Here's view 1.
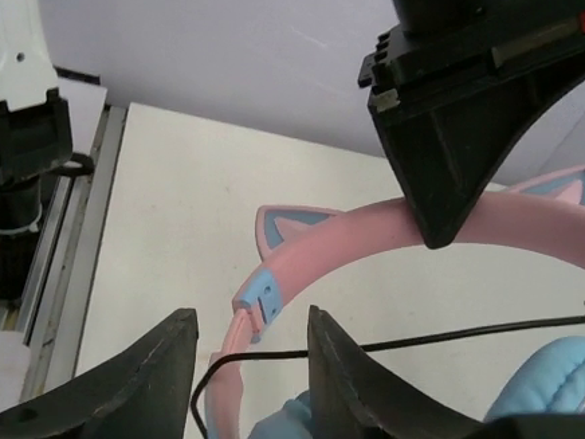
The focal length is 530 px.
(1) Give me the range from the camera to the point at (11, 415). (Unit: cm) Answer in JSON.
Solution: {"answer_cm": 7.1}
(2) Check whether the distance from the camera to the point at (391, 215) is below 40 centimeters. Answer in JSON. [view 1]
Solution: {"answer": true}
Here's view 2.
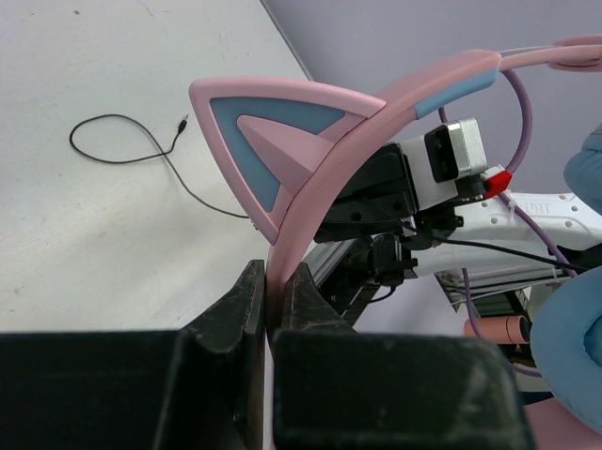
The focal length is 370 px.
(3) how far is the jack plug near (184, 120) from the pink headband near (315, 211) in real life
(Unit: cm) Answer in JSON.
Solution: {"answer_cm": 50.6}
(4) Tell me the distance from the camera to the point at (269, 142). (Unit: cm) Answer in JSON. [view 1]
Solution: {"answer_cm": 77.9}
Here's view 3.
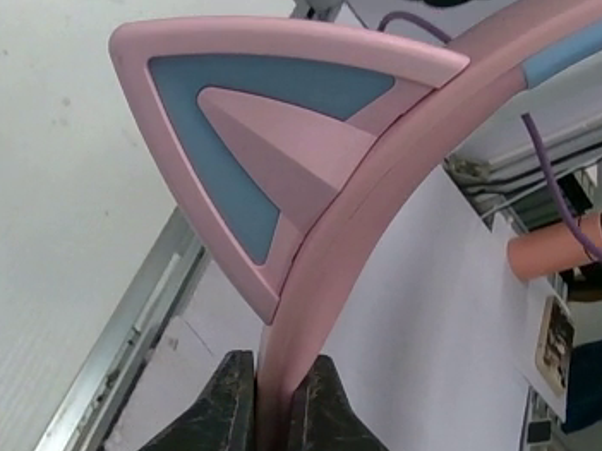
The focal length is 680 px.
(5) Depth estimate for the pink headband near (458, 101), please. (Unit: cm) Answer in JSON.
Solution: {"answer_cm": 10.4}
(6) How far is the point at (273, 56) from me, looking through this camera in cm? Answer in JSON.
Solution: {"answer_cm": 10.5}
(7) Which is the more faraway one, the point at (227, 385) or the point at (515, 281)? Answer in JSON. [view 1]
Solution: {"answer": "point at (515, 281)"}
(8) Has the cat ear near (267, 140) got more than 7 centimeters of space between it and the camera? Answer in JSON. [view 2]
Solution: {"answer": true}
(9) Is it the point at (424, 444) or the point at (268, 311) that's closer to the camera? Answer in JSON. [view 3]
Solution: {"answer": "point at (268, 311)"}
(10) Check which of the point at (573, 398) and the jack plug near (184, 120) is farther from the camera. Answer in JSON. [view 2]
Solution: {"answer": "jack plug near (184, 120)"}
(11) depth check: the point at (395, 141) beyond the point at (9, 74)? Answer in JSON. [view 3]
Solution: {"answer": false}
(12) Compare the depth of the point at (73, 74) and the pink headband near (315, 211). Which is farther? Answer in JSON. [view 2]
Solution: {"answer": "point at (73, 74)"}
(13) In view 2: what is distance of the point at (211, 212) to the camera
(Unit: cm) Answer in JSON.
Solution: {"answer_cm": 55.0}
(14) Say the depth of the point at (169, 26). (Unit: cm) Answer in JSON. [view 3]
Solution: {"answer_cm": 10.4}
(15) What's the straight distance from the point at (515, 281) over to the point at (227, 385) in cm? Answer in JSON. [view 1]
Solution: {"answer_cm": 62.3}
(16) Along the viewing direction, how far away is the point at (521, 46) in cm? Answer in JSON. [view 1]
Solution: {"answer_cm": 20.0}
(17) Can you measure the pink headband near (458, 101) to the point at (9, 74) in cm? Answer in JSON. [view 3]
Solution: {"answer_cm": 41.5}
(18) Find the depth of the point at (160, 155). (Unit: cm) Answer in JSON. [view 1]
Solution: {"answer_cm": 67.1}
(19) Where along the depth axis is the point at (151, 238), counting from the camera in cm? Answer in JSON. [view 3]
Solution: {"answer_cm": 49.2}
